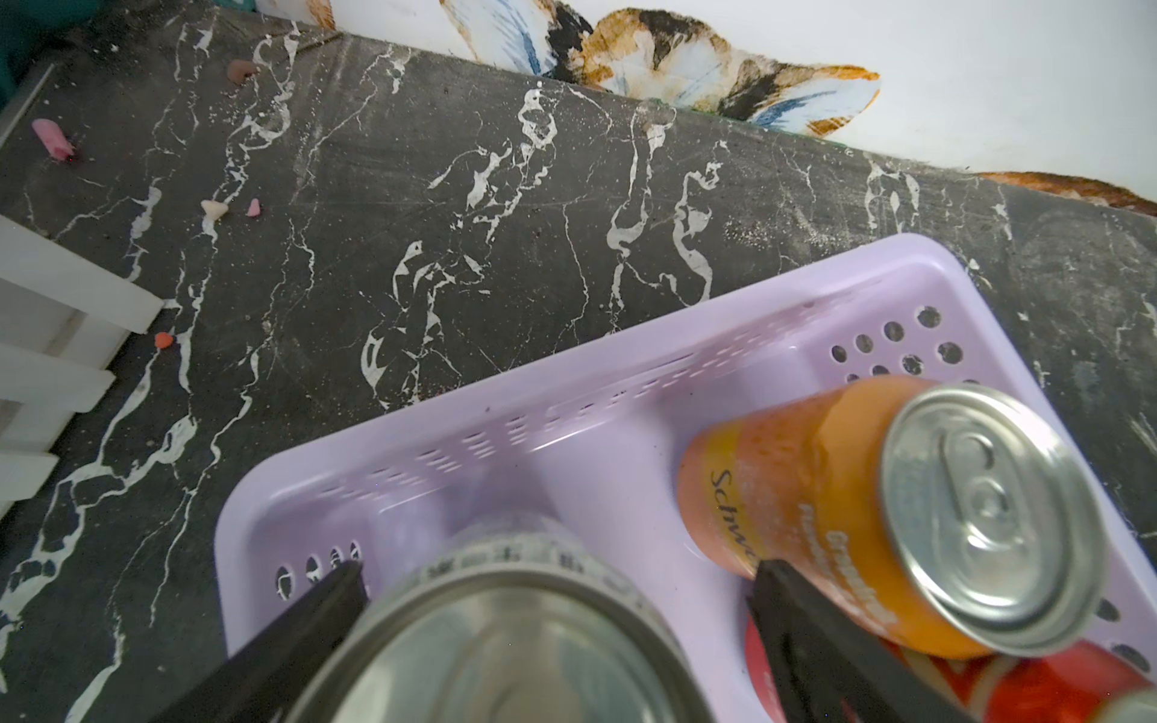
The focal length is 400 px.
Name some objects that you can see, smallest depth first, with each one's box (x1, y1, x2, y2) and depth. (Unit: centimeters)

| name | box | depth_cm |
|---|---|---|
| orange soda can | [677, 376, 1107, 659] | 9.2 |
| purple plastic basket | [215, 234, 1157, 721] | 19.9 |
| brown pebble | [227, 59, 259, 86] | 24.1 |

